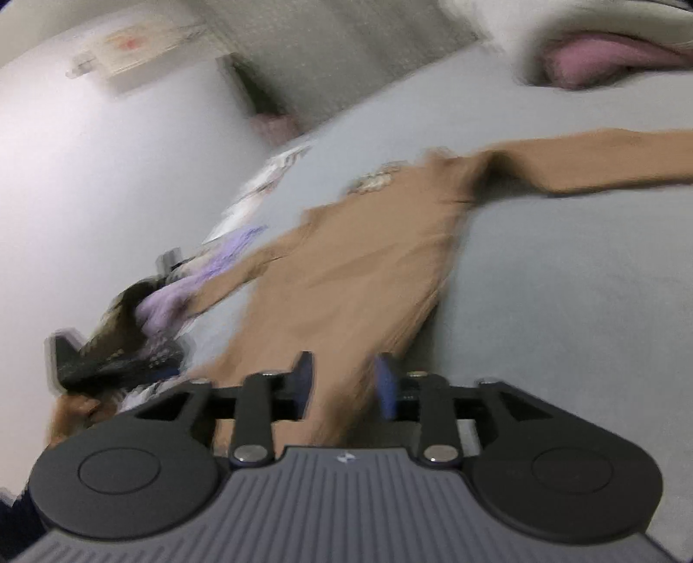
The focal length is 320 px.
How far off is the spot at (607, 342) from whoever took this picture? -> 160 millimetres
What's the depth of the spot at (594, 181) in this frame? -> 238 millimetres
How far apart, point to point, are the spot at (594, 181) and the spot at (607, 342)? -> 176 millimetres
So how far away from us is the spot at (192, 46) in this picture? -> 2025 millimetres
